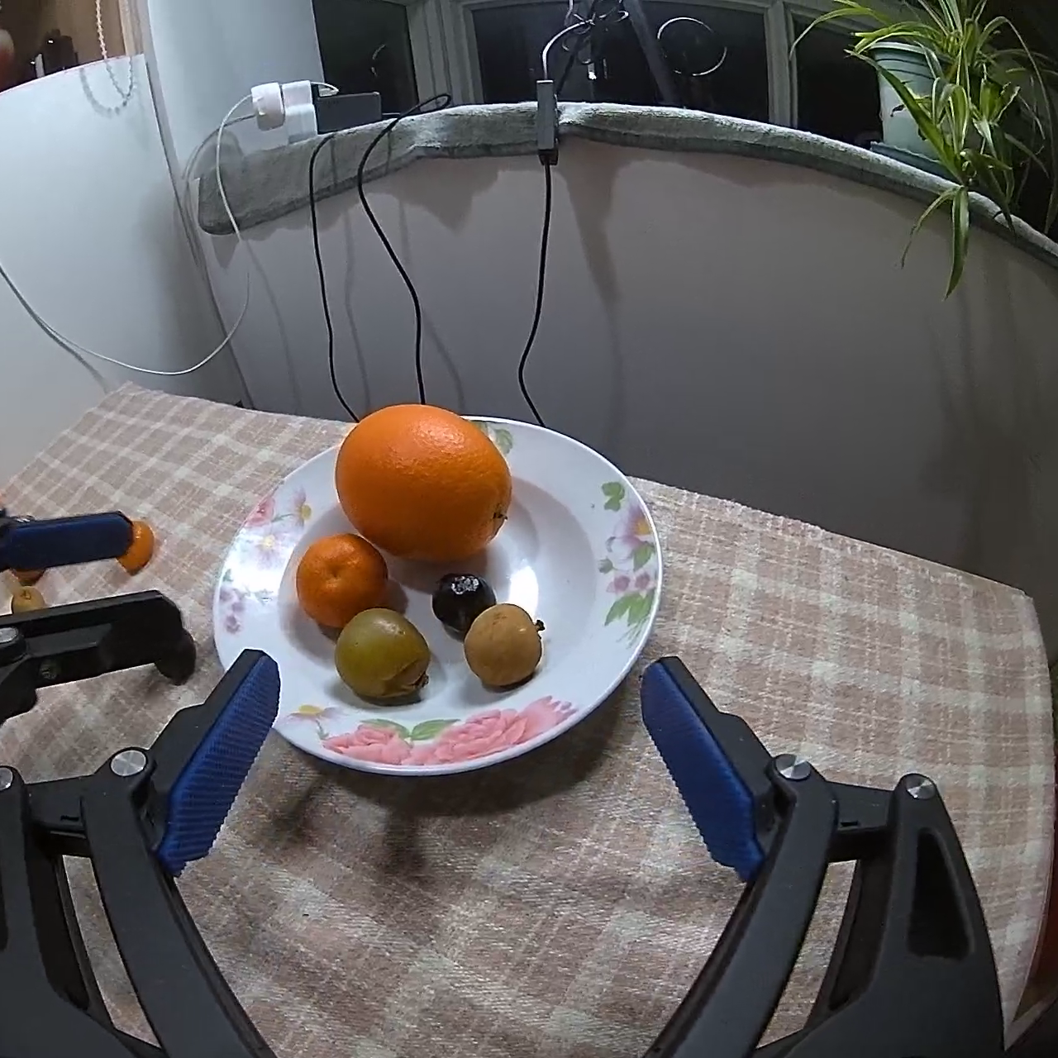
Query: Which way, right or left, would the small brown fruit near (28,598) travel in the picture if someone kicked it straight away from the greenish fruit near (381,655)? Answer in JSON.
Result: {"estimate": "left"}
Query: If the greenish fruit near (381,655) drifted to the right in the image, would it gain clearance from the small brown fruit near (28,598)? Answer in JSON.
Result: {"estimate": "yes"}
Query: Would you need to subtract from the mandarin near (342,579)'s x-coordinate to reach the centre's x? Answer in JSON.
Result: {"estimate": "no"}
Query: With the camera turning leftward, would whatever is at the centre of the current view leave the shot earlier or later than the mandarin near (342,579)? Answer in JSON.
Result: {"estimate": "earlier"}
